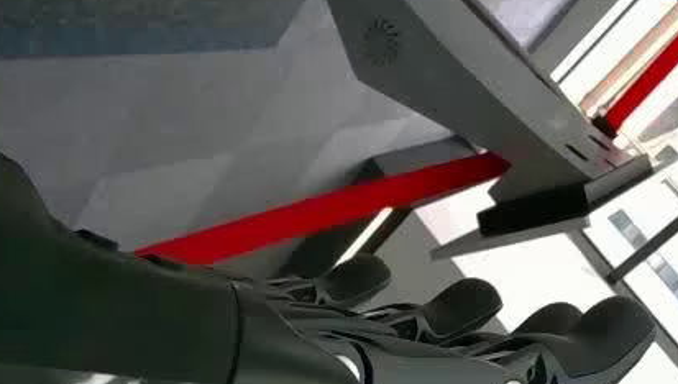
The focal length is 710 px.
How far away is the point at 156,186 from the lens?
2430mm

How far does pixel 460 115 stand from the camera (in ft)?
4.155

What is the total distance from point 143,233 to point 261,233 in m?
1.822

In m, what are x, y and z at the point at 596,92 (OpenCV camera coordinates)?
(1.466, -0.563, 3.833)

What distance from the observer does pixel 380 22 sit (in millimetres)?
1342

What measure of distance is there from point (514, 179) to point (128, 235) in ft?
5.634

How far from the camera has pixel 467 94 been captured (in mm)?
1248

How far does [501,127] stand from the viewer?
1219mm

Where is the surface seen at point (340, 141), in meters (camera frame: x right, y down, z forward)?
(0.017, -0.212, 2.990)

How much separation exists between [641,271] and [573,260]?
15.35 inches

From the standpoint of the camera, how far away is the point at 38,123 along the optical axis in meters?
1.850

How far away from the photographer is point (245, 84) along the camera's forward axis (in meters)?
2.221

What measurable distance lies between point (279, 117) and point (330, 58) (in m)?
0.294

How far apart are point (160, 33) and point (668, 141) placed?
107.84 inches

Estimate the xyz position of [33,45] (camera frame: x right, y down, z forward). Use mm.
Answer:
(-644, -319, 1624)

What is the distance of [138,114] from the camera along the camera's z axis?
6.717 ft

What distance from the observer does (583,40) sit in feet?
10.788
